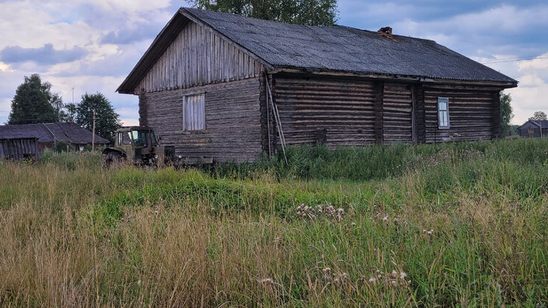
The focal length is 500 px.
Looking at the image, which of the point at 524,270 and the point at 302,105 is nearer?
the point at 524,270

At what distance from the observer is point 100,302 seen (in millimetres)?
3269

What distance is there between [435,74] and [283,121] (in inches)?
298

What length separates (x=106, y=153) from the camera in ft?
58.4

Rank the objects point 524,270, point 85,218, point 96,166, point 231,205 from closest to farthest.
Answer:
point 524,270, point 85,218, point 231,205, point 96,166

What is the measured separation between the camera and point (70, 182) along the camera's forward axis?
9.38 metres

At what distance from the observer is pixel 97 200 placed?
26.0ft

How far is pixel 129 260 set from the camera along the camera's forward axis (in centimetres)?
416

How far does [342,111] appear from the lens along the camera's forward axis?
1799 cm

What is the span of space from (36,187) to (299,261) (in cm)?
673

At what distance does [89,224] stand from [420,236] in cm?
387

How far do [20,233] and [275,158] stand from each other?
9.72 metres

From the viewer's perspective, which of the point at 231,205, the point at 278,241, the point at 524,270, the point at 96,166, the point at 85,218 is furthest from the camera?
the point at 96,166

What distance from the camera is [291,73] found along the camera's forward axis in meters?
16.1

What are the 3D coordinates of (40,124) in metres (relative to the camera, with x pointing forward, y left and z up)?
(52.50, 25.81, 3.26)

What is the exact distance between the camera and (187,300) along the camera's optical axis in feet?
11.1

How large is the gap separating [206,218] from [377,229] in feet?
5.70

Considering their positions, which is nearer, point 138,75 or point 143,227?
point 143,227

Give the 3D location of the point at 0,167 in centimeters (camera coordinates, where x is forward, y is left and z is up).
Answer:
(1318, 768, -37)

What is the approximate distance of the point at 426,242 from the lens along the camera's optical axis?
159 inches

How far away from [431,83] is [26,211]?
1777 centimetres

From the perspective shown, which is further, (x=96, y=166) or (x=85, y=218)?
(x=96, y=166)

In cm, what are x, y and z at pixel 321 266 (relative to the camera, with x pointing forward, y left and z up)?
(387, -36, -86)
